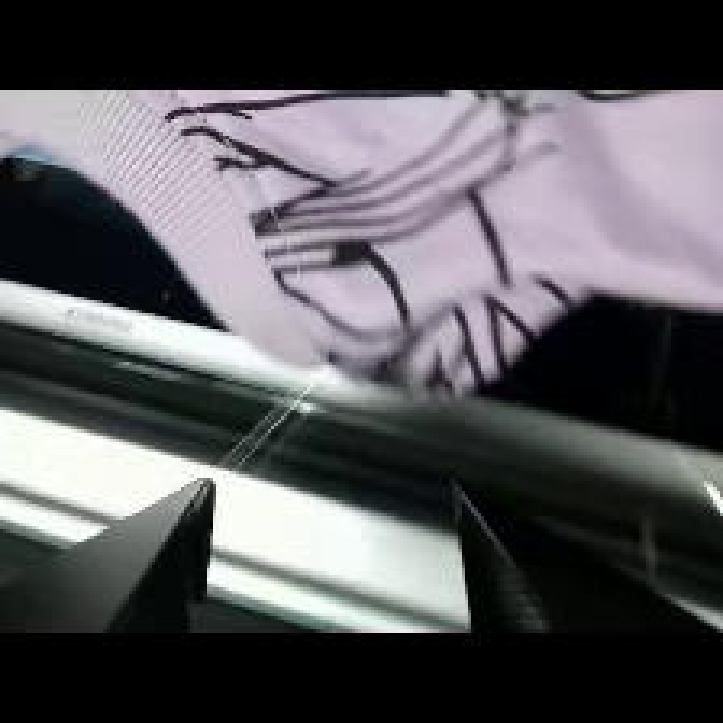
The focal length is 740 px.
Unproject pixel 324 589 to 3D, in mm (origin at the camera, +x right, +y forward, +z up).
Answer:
(3, 236, -60)

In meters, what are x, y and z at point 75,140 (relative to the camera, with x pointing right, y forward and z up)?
(-0.067, 0.209, 0.073)

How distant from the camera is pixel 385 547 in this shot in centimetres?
22.7

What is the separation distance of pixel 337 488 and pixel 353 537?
1.6 cm

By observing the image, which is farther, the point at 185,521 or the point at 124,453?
the point at 124,453

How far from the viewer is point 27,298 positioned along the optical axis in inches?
9.26

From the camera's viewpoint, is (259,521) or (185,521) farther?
(259,521)

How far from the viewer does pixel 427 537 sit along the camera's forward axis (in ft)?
0.731

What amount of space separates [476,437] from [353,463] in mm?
38

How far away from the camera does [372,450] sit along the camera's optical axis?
220 mm

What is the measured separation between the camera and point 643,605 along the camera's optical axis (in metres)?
0.129

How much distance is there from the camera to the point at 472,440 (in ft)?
0.691

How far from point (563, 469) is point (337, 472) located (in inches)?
2.57

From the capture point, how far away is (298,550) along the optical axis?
23.6cm

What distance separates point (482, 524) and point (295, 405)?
2.97 inches

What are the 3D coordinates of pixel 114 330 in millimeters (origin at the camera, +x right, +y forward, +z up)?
(-62, 231, 22)

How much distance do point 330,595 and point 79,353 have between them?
0.112 meters

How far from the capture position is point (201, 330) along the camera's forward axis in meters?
0.222

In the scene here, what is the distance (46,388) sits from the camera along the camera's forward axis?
0.804 feet

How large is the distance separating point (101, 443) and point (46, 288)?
53 mm
